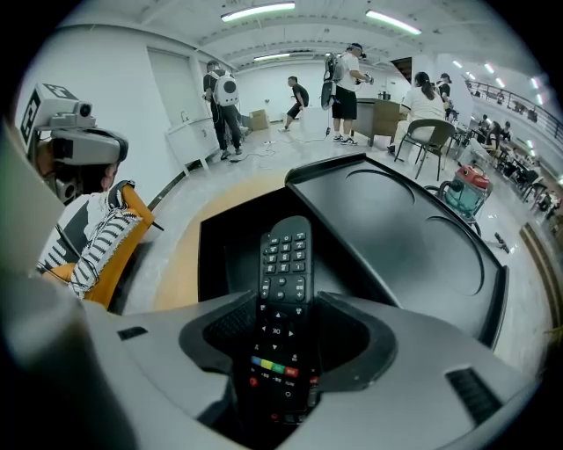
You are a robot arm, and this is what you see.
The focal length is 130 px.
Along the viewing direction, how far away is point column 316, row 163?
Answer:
I'd say 16 centimeters.
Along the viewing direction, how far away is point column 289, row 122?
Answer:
I'd say 286 centimeters.
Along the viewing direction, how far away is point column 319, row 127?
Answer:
I'd say 264 centimeters.
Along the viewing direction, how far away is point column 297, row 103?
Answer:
I'd say 245 centimeters.
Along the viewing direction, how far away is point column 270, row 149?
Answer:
I'd say 201 centimeters.
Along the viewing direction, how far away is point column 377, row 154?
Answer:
I'd say 148 centimeters.
